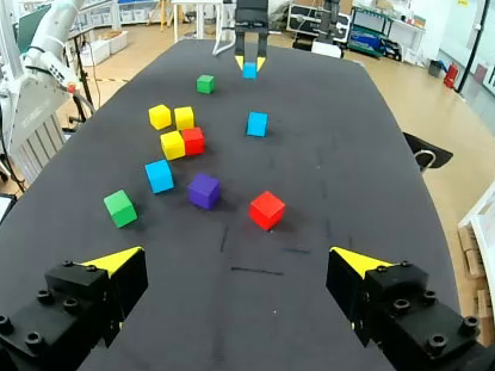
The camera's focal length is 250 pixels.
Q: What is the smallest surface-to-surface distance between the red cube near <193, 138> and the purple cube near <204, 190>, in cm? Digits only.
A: 7.7
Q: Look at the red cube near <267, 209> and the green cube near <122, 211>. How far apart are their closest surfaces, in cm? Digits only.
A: 13.9
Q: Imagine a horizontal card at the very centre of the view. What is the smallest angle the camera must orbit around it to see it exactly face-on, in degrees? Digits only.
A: 42
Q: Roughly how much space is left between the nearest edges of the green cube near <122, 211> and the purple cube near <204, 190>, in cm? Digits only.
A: 7.0
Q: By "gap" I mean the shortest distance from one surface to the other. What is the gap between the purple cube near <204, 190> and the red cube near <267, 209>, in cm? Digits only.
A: 4.4
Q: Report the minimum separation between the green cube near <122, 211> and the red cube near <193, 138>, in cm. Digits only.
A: 12.2
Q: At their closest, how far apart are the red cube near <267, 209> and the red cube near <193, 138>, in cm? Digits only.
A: 13.2
